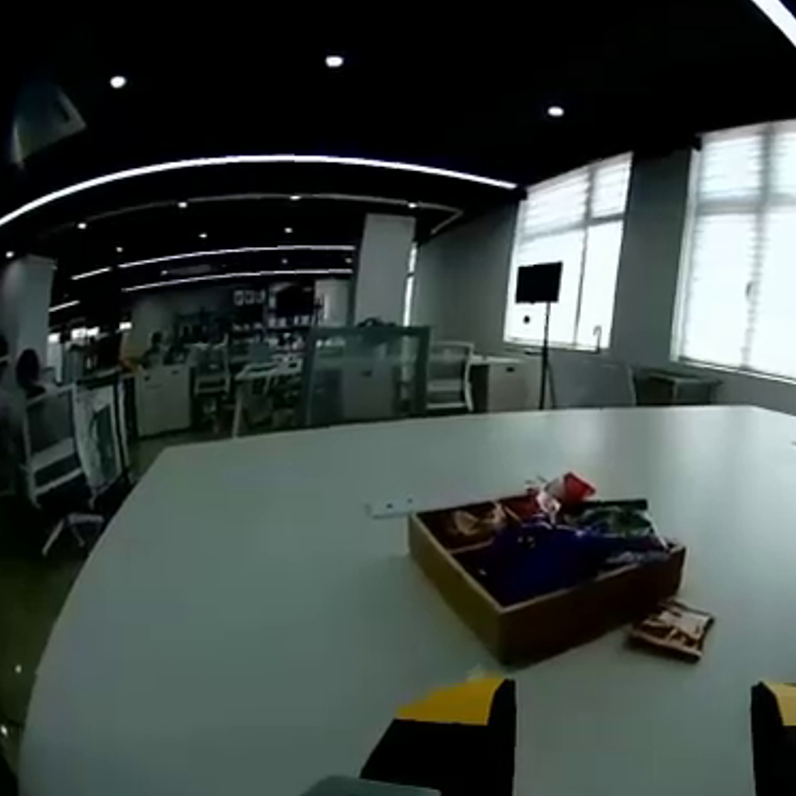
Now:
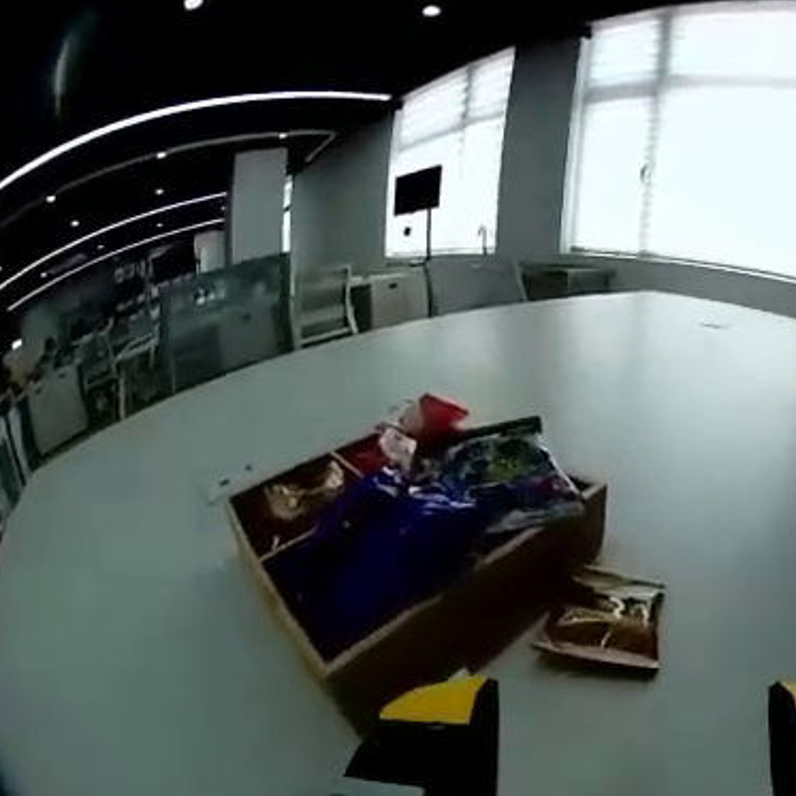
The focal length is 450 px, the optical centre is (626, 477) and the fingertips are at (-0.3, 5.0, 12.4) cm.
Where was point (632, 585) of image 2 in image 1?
[693, 612]
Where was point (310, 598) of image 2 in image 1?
[491, 574]
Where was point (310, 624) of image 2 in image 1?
[490, 586]
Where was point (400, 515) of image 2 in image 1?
[561, 537]
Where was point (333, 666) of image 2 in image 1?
[507, 610]
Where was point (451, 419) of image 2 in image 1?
[583, 493]
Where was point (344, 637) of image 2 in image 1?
[516, 596]
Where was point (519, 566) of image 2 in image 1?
[624, 584]
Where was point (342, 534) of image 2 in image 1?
[514, 546]
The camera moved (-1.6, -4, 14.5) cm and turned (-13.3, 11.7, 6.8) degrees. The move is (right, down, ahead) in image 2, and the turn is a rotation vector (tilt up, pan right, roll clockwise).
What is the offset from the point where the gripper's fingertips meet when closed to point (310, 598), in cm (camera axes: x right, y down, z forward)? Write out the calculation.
Match in image 1: (491, 574)
Lens distortion: too large to triangulate
Depth ~ 17.2 cm
Right of the camera ~ -15.3 cm
Down from the camera ~ 5.9 cm
From the fingertips = (right, down, depth) - fingertips = (-15.3, 5.9, 17.2) - (-0.3, 5.0, 12.4) = (-15.0, 0.9, 4.8) cm
Between the fingers? no
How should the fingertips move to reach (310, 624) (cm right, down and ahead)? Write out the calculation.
Match in image 1: (490, 586)
Lens distortion: too large to triangulate
Depth ~ 16.0 cm
Right of the camera ~ -14.5 cm
Down from the camera ~ 6.7 cm
From the fingertips = (right, down, depth) - fingertips = (-14.5, 6.7, 16.0) - (-0.3, 5.0, 12.4) = (-14.2, 1.7, 3.6) cm
Between the fingers? no
